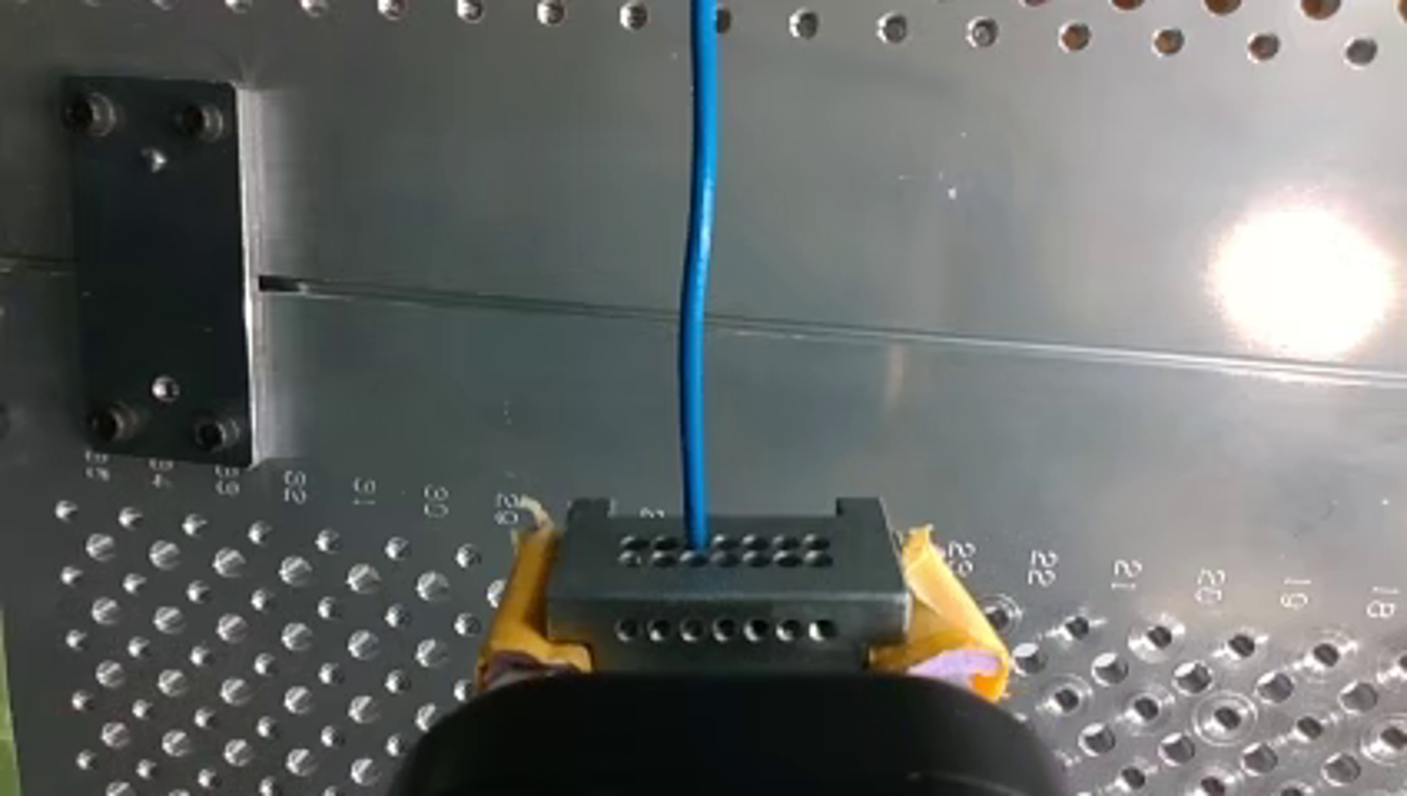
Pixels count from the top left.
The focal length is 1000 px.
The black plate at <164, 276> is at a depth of 0.263 m.
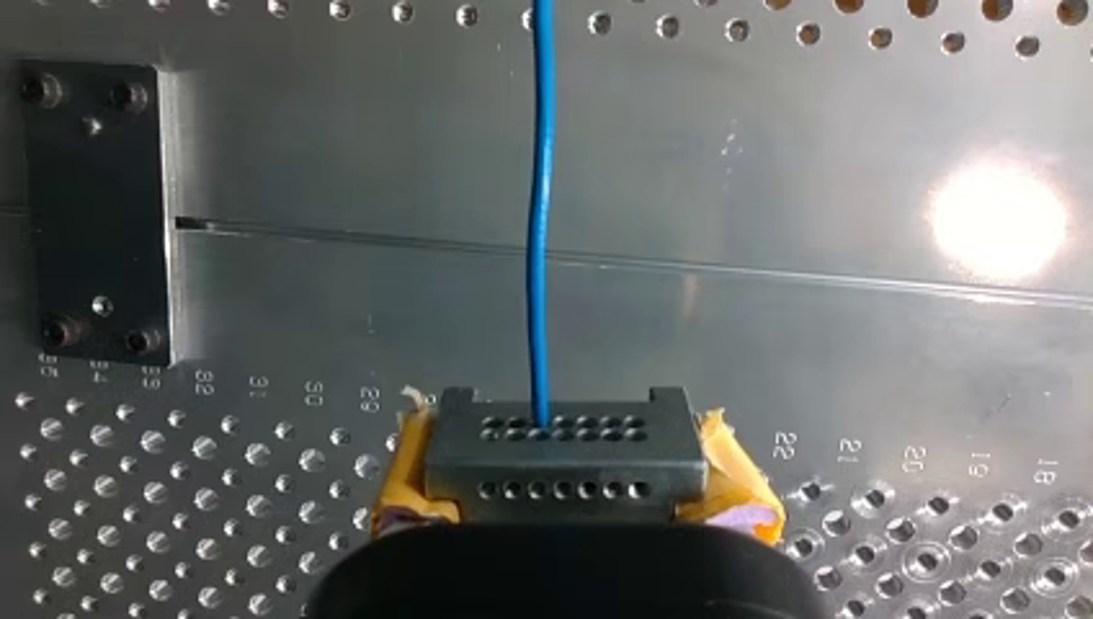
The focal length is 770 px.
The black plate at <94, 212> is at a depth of 0.261 m.
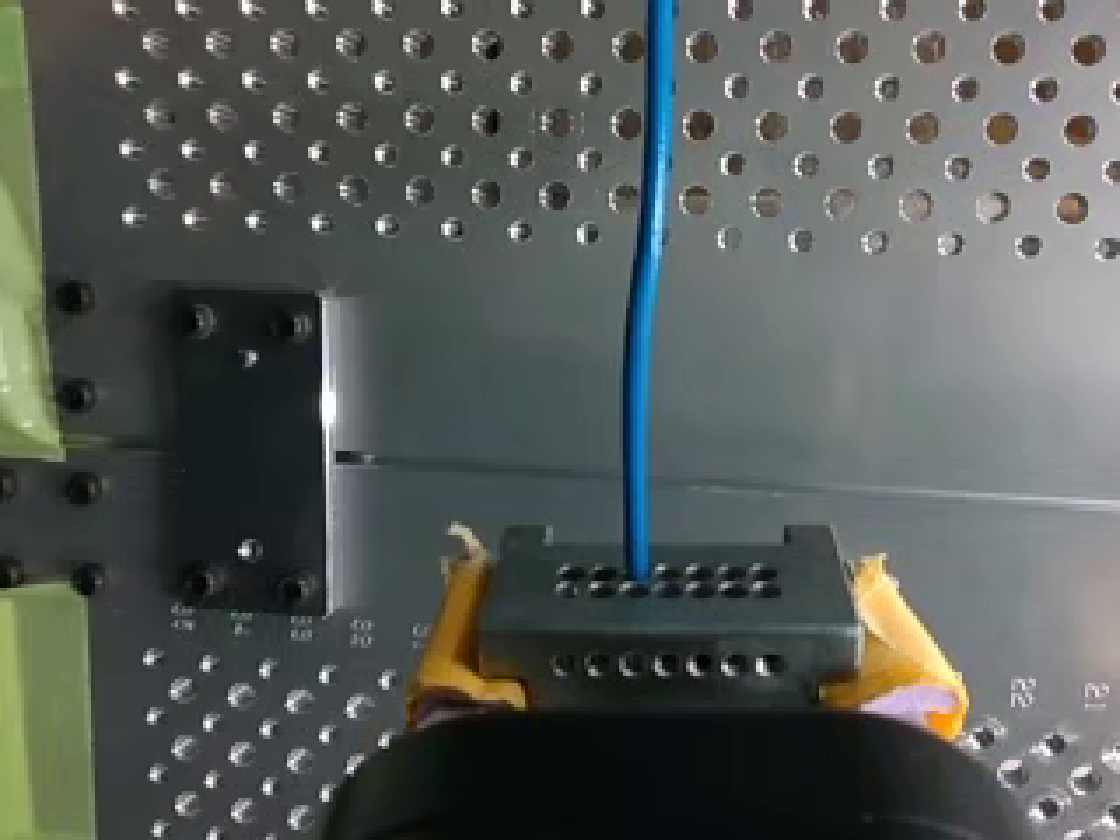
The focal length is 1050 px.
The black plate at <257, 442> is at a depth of 0.322 m.
